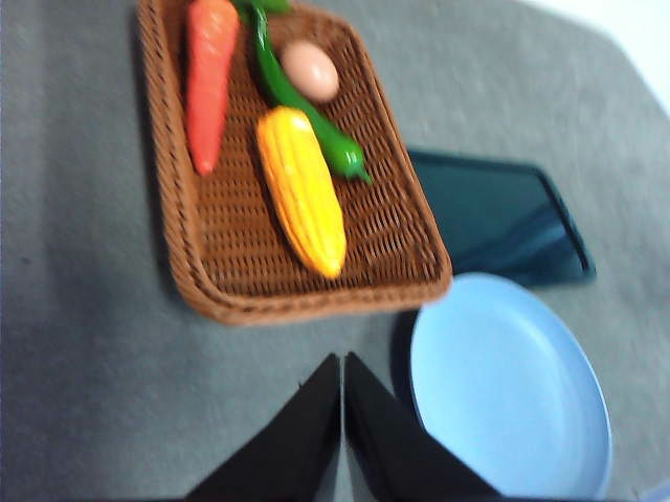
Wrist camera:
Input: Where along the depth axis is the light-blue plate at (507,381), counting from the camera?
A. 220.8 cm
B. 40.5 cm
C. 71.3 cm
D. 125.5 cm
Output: B
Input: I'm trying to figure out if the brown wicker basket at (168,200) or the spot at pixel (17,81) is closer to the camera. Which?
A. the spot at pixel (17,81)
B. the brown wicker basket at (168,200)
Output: B
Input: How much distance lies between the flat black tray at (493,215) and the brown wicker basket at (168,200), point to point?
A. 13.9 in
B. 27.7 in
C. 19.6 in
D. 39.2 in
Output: A
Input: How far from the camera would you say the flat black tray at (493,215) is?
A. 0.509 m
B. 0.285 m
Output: A
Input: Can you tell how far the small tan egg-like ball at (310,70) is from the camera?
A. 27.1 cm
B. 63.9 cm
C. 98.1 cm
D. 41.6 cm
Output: D
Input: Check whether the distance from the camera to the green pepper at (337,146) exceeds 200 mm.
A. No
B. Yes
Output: B
